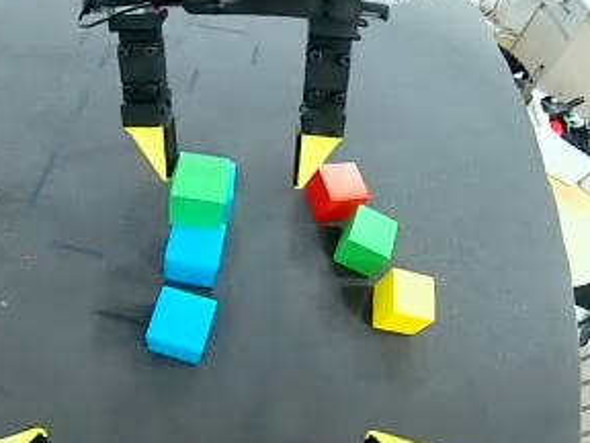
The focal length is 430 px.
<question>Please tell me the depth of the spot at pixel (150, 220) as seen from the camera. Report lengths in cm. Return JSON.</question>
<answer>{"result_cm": 26.9}</answer>
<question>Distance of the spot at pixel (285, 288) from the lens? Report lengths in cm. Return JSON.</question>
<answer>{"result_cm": 27.1}</answer>
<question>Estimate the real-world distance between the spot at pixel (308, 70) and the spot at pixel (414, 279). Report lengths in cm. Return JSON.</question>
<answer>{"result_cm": 14.4}</answer>
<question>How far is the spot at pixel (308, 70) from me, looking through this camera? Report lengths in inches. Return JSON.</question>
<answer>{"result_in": 7.7}</answer>
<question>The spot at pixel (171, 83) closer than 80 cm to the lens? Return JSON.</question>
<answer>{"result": true}</answer>
